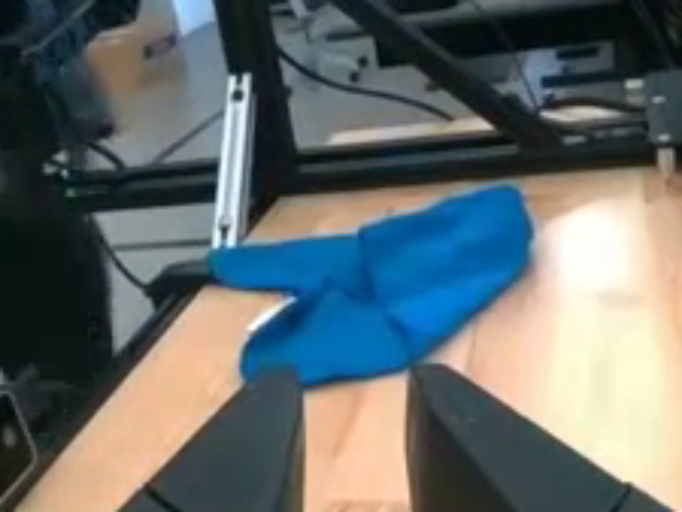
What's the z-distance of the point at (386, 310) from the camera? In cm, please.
~58 cm

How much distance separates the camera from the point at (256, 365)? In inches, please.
~21 in

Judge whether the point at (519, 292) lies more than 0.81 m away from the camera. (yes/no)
no

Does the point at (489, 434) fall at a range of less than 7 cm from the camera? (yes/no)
no

